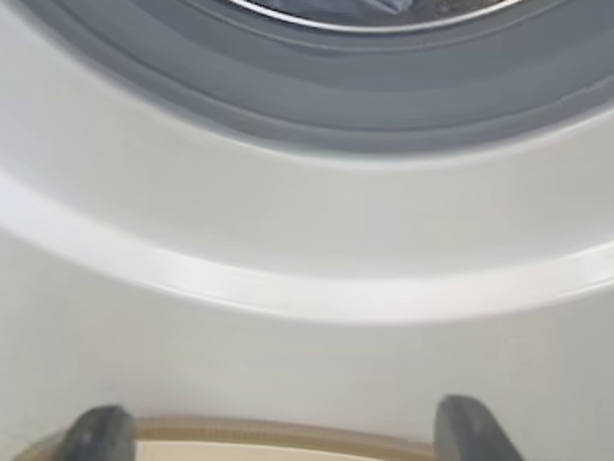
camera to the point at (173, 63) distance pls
29.7 cm.

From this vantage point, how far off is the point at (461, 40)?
33.0 cm.

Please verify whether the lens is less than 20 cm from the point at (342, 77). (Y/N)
N.

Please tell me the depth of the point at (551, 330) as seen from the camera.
36.2 cm.

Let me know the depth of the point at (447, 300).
35.7 cm.

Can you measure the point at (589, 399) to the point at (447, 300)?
10.4 cm.

